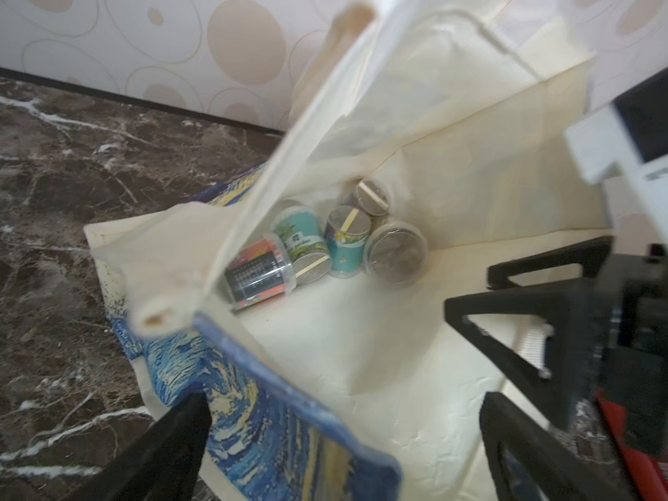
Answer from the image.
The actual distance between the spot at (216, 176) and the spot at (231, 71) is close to 6.2 inches.
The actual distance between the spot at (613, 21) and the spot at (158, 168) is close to 28.0 inches.
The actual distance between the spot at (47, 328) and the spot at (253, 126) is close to 14.1 inches.
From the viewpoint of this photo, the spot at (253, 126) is 18.7 inches away.
